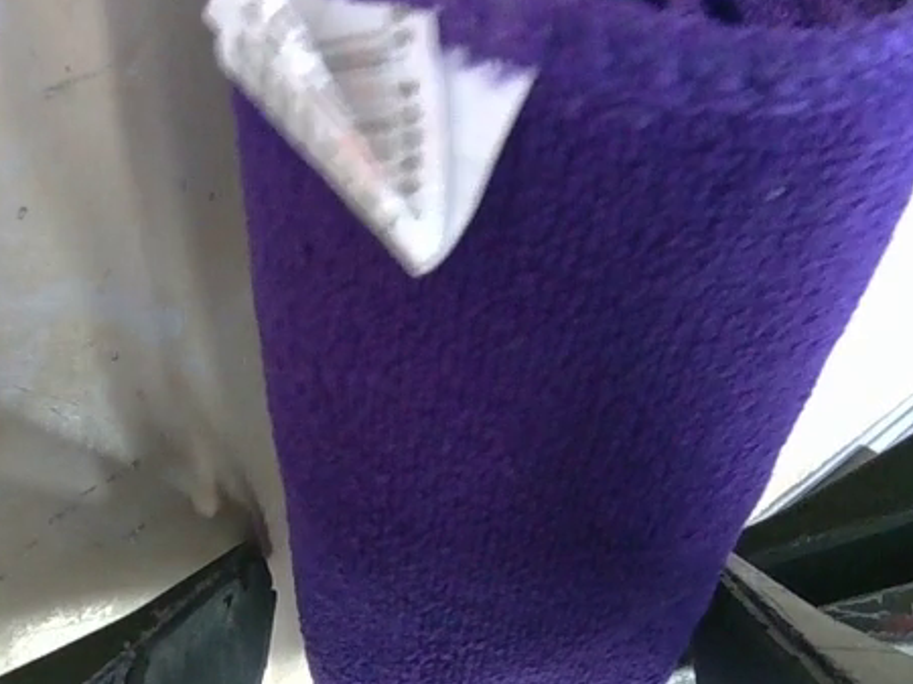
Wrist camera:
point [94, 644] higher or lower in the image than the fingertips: Lower.
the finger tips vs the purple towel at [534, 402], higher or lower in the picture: Lower.
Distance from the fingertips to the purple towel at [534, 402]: 7.6 cm.
